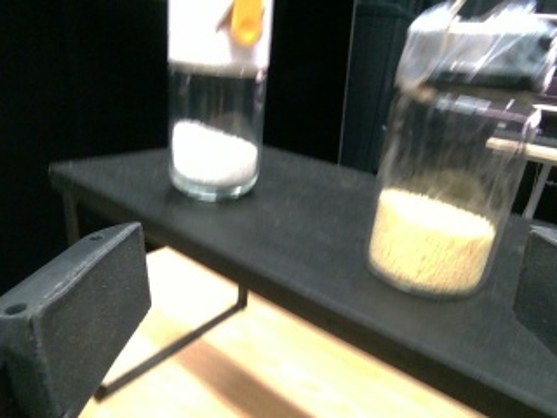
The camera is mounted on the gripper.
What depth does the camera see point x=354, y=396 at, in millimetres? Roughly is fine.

Point x=354, y=396 sits 374 mm from the camera.

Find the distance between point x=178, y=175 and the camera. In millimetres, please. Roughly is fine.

In this image, the depth of point x=178, y=175 is roughly 245 mm.

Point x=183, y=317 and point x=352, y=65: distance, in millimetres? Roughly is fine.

Going straight from point x=183, y=317 to point x=352, y=65 covers 1302 mm.

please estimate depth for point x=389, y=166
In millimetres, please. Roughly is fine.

Measured from the camera, point x=389, y=166 is 163 mm away.

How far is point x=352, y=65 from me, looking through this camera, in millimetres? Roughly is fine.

Along the camera's viewing axis, point x=352, y=65 is 1484 mm out.

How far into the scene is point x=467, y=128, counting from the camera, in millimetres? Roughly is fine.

As far as I can tell, point x=467, y=128 is 137 mm from the camera.

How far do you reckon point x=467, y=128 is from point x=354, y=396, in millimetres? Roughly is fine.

The real-world distance between point x=467, y=128 and point x=354, y=396 is approximately 322 mm.

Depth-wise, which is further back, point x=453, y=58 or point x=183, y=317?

Of the two, point x=453, y=58 and point x=183, y=317, the farther is point x=183, y=317.

